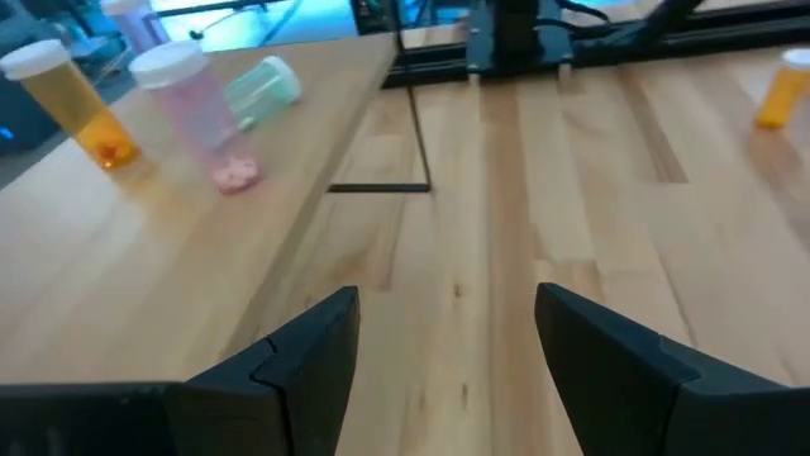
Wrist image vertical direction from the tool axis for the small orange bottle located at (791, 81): up
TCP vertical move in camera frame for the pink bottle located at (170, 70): up
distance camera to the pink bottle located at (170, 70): 15.3 cm
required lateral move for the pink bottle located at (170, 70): left
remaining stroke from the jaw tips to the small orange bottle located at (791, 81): 26.9 cm
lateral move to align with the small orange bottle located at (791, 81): right 31.0 cm
